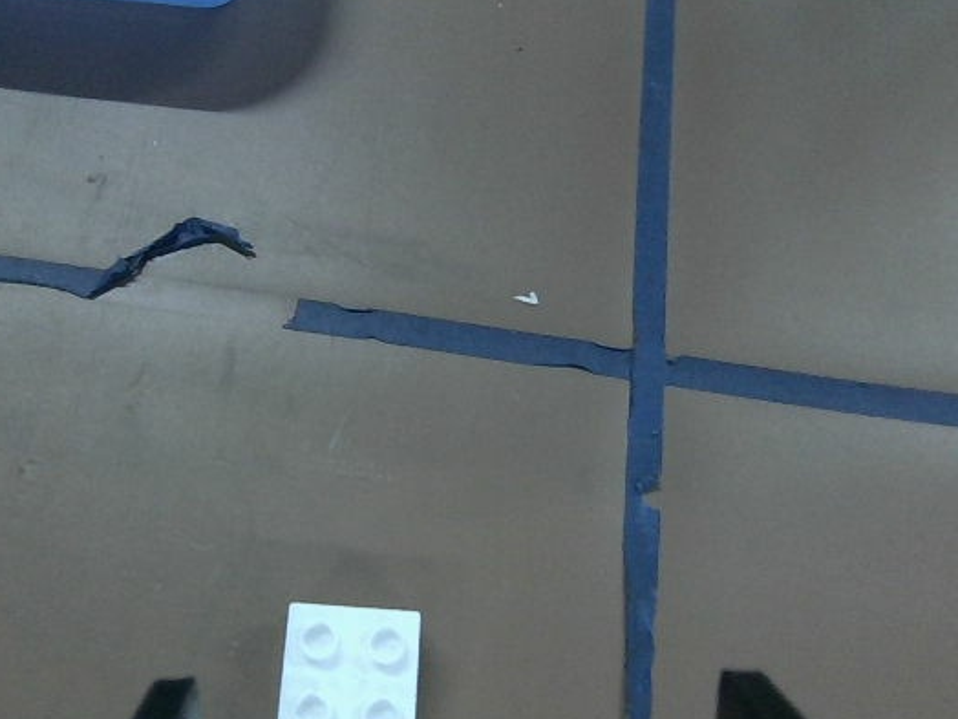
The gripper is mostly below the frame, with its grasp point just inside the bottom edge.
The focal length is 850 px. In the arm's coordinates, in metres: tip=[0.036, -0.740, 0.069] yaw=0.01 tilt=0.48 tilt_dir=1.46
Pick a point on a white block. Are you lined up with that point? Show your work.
White block: at (353, 655)
Spot straight below the gripper: (426, 701)
Error right in the picture ≈ -0.019 m
Error up in the picture ≈ 0.010 m
Picture right, in the arm's axes = (cos(yaw), sin(yaw)) = (cos(0.01), sin(0.01)) = (1.000, 0.010)
Picture up, in the arm's axes = (-sin(yaw), cos(yaw)) = (-0.010, 1.000)
Move = error right × picture right + error up × picture up = -0.019 × (1.000, 0.010) + 0.010 × (-0.010, 1.000) = (-0.019, 0.010) m
New position = tip + move = (0.036, -0.740) + (-0.019, 0.010) = (0.017, -0.730) m
Length of the move = √((-0.019)² + 0.010²) = 0.021 m
Lined up (within 0.02 m)? 0.021 ≥ 0.02, so no
